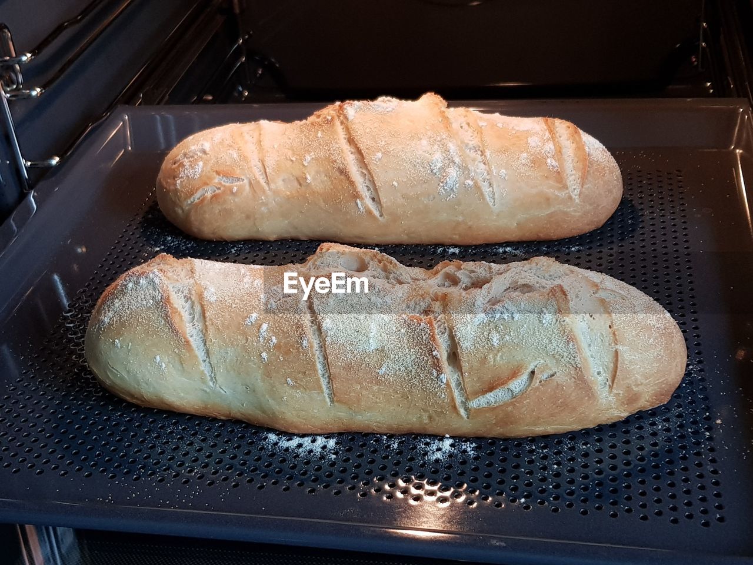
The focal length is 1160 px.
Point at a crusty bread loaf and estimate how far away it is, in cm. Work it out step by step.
Pixel: (389, 344)
Edge pixels: (86, 339), (682, 352)
Apparent span = sqrt((682 - 86)^2 + (352 - 339)^2) = 596 px
Actual span: about 32.5 cm
Distance = focal length * actual span / apparent span = 1160 * 32.5 / 596 = 63.3 cm
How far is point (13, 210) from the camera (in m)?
0.782
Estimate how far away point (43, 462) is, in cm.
62.4
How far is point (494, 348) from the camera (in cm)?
61.9
